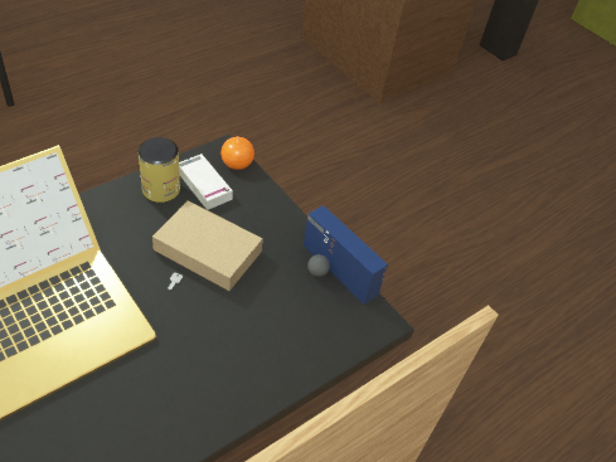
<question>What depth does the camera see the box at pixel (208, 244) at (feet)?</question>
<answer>about 4.0 feet</answer>
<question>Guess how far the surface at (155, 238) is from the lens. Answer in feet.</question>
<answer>about 3.9 feet</answer>
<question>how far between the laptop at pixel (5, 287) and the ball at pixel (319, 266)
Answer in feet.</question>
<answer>about 1.8 feet</answer>
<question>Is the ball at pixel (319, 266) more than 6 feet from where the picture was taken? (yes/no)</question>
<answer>no</answer>
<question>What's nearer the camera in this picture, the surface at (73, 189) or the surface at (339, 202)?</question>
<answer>the surface at (73, 189)</answer>
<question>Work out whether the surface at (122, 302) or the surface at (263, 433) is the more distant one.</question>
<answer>the surface at (263, 433)</answer>
